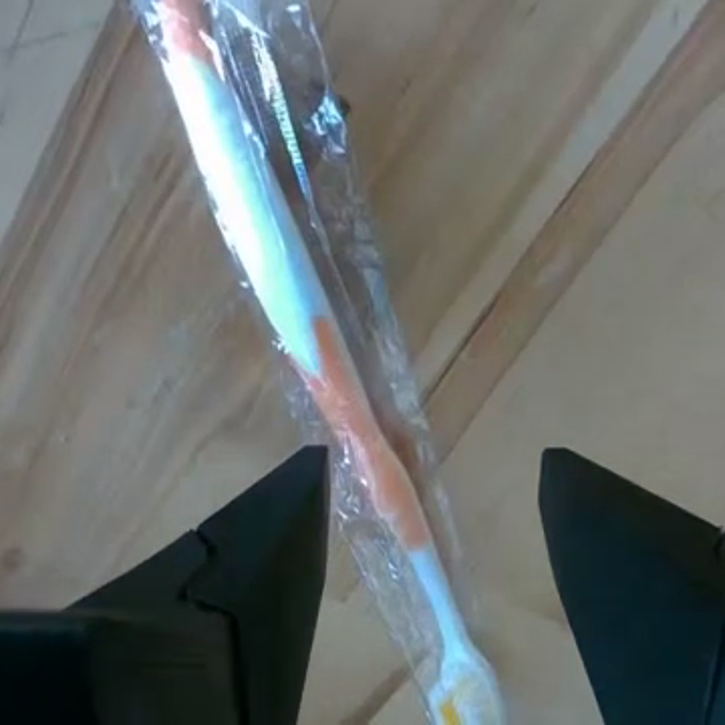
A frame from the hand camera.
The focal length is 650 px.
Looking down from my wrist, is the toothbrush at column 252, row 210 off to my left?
Yes.
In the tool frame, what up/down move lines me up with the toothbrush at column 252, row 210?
Go 4.2 cm up.
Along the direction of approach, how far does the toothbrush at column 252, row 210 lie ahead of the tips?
Around 2.4 cm to go.
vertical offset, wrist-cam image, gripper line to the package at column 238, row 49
Approximately 6.9 cm up.
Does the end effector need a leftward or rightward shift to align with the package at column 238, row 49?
Left, as far as I can tell.
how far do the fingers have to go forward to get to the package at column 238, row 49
2.8 cm in the pointing direction.
